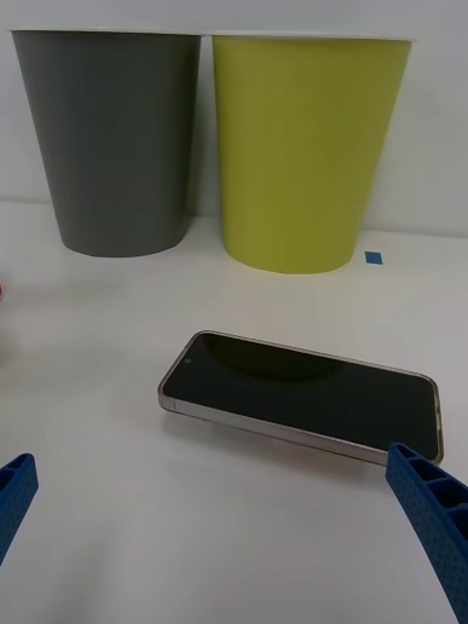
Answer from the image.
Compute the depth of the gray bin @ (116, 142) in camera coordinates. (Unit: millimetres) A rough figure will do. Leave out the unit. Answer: 479
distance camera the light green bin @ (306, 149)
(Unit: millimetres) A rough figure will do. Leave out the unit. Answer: 457
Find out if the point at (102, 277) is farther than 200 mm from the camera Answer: yes
